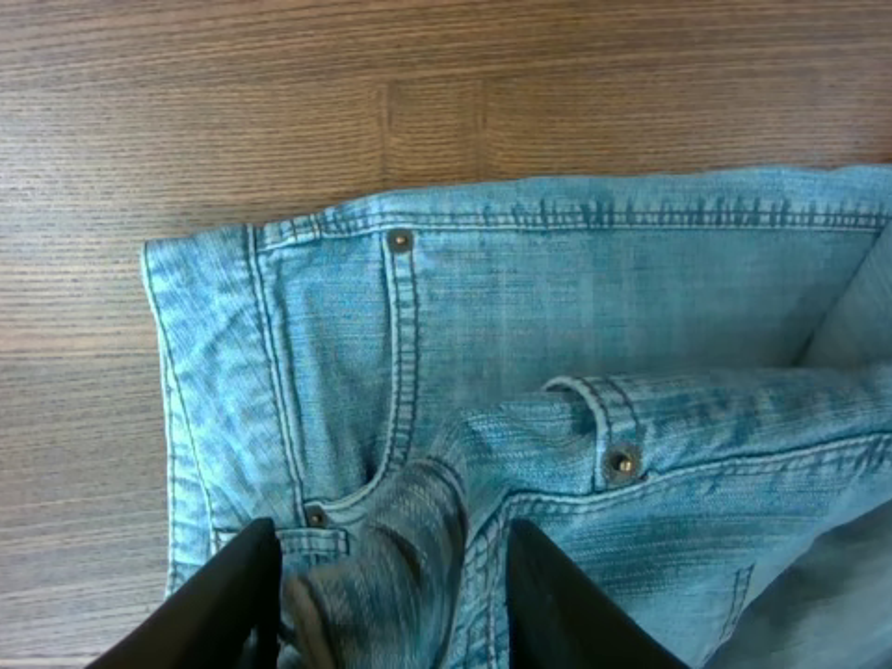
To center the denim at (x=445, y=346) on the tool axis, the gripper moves 1.8cm right and 3.1cm down.
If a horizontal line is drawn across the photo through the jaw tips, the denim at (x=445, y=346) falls above it.
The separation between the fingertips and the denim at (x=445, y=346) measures 13.6cm.
